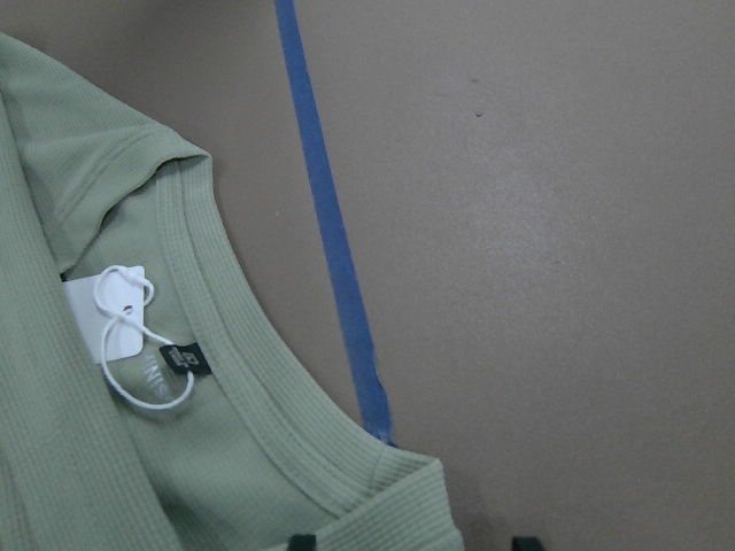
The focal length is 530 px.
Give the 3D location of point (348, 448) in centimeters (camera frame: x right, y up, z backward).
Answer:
(-0.7, -5.7, -17.2)

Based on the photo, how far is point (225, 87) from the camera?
26.2 cm

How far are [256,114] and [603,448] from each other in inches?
7.88

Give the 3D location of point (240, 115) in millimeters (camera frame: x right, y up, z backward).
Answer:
(-61, 75, -252)

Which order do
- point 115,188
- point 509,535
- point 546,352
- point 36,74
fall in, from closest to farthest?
point 509,535 < point 546,352 < point 115,188 < point 36,74

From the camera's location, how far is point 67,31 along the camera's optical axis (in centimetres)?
30.1

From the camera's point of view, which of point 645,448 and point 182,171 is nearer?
point 645,448

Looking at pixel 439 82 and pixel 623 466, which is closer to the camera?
pixel 623 466

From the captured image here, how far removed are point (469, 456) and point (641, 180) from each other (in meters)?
0.127

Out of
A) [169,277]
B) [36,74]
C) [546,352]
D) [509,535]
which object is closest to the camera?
[509,535]

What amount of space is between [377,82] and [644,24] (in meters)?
0.128

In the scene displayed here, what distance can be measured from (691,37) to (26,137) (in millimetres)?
320

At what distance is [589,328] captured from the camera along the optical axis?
0.182 m

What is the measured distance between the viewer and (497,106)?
0.236 meters

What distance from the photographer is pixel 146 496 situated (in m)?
0.168

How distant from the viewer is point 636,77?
0.765 feet

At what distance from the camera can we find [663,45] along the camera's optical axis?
9.45 inches

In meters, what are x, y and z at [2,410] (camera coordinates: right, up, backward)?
(-0.130, -0.049, -0.188)

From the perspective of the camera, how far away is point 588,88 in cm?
23.3

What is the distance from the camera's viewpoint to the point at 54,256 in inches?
8.87

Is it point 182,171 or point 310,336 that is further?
point 182,171

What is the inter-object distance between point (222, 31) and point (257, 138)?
8.3 cm

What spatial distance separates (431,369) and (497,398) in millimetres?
24
